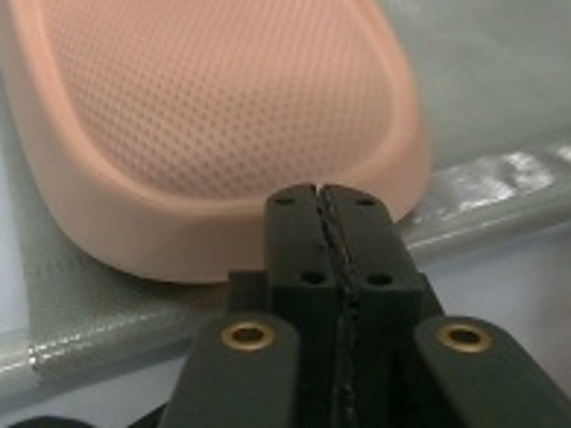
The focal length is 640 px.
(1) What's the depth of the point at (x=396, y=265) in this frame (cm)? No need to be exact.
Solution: 8 centimeters
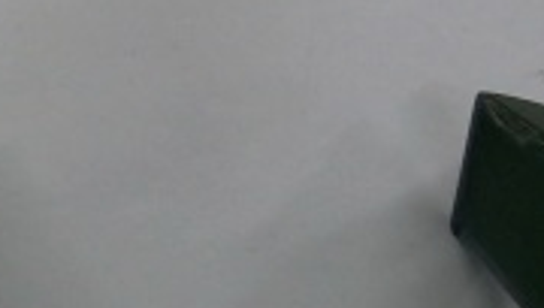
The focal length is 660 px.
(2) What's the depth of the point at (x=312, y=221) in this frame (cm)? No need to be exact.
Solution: 11 centimeters
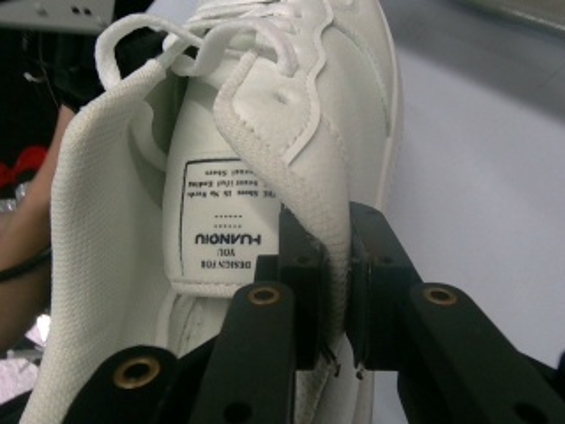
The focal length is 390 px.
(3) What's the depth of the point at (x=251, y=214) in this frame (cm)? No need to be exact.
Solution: 13 centimeters
